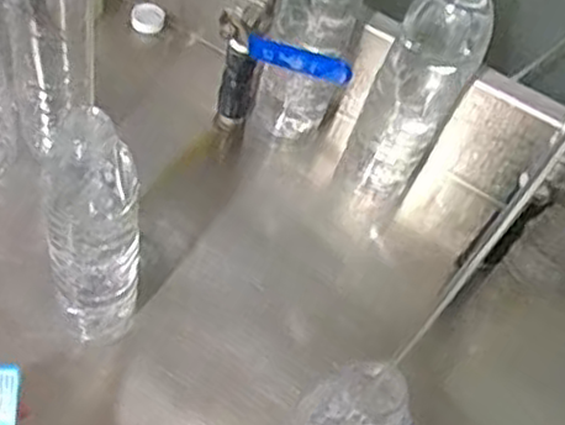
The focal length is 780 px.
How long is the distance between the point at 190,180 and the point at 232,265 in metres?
0.107

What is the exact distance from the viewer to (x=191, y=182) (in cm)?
71.4

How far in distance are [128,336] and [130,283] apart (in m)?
0.065

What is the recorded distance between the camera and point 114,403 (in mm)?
558

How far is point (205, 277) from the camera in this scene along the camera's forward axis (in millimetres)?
633

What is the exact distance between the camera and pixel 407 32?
60.4cm

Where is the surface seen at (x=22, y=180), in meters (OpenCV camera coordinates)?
(-0.222, -0.028, 0.653)

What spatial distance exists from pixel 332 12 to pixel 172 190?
0.654 ft

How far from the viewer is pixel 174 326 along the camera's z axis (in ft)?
1.985

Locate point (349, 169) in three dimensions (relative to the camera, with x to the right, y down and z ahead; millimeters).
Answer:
(57, -36, 720)

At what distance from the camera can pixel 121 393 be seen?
56.2 cm

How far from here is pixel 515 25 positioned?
73.0 cm

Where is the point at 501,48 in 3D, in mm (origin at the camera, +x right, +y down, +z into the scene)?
(183, -138, 737)

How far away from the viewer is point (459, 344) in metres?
0.717

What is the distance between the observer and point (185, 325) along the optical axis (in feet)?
2.000
